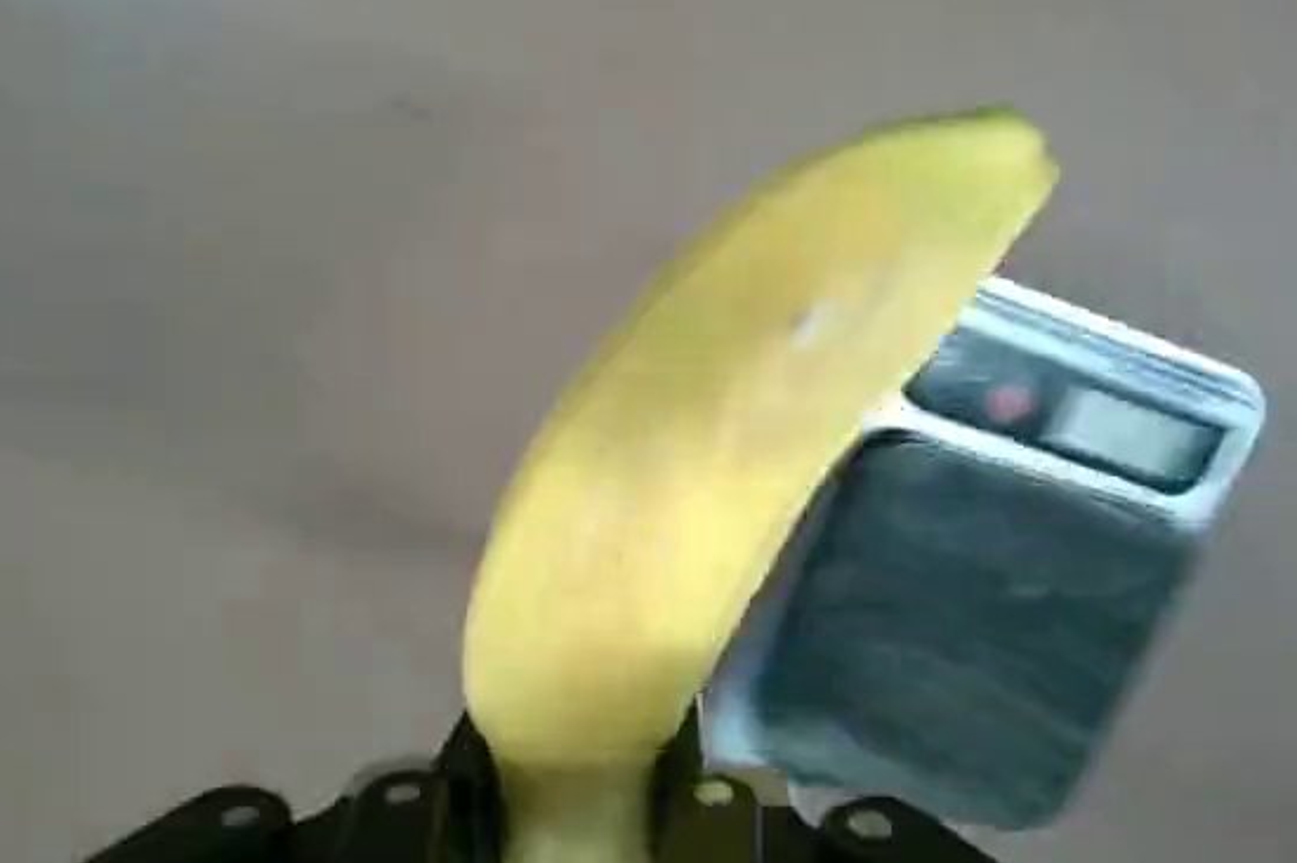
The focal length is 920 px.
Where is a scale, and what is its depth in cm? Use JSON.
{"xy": [958, 611], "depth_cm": 34.0}
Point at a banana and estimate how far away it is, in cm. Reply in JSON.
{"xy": [666, 479], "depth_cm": 11.0}
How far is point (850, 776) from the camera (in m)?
0.357
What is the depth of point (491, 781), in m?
0.122
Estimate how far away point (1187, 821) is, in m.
0.405
